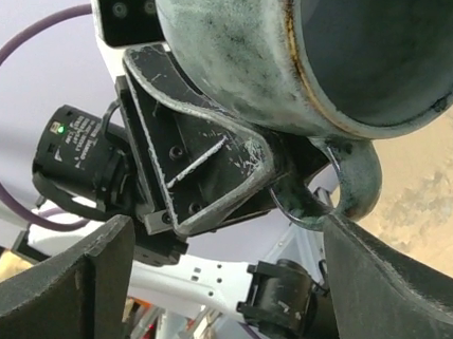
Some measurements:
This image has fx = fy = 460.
Is the pale speckled mug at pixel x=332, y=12 left or right of the gripper, and by how much? [centimeters] -> right by 4.1 cm
Report the distance the pale speckled mug lies ahead of the fingertips along the gripper's heading. [centimeters] -> 8.2 cm
